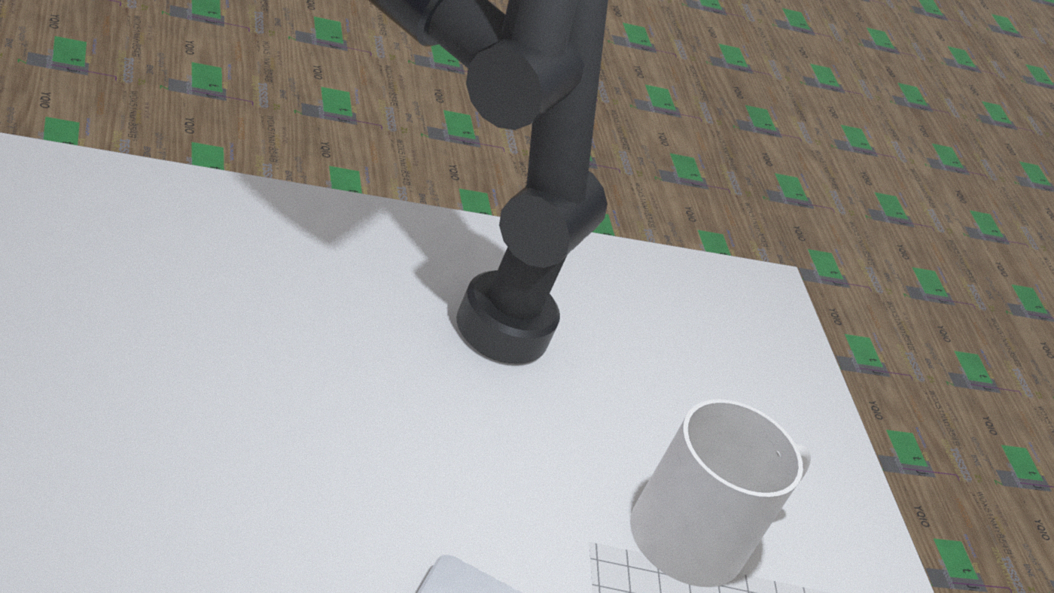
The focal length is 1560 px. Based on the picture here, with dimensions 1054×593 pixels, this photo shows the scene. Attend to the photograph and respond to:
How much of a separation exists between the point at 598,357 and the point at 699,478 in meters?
0.219

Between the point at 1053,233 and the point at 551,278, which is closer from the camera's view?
the point at 551,278

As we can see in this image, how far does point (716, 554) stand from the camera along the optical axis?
1.050 m

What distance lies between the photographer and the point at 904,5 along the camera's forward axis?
3.859 m

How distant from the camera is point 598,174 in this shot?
9.305 feet

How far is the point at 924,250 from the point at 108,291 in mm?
2204

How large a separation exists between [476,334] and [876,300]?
5.908ft

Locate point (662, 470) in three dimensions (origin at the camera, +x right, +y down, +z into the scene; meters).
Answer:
(0.091, 0.118, 1.058)

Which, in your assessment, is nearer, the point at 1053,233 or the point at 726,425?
the point at 726,425

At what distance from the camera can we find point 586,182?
3.629ft

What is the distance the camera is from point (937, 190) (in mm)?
3219

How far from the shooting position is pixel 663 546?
106.0cm

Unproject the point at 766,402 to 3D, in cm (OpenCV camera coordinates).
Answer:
(19.1, 8.5, 124.7)

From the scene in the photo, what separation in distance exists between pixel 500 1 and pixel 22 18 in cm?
99.2

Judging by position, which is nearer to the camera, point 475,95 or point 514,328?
point 475,95

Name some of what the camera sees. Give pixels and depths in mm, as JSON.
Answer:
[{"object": "mug", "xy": [708, 509], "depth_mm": 1027}]

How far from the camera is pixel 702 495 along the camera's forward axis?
1.024 metres

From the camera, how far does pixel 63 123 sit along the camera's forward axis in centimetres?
243.9
